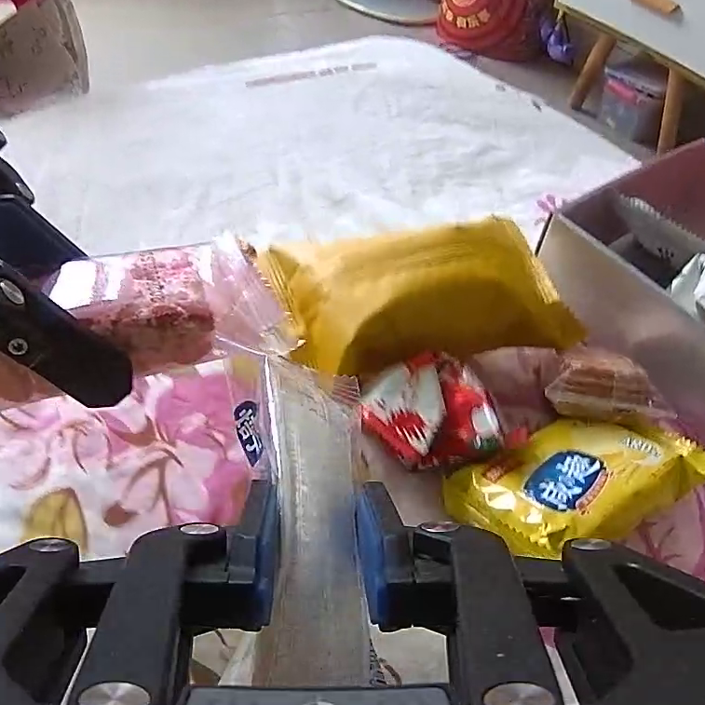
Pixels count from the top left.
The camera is twenty centimetres above the work surface.
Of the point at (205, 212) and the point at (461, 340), the point at (461, 340) is higher.
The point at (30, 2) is two centimetres above the work surface.
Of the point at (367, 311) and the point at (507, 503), the point at (507, 503) is lower.
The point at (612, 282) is four centimetres above the work surface.
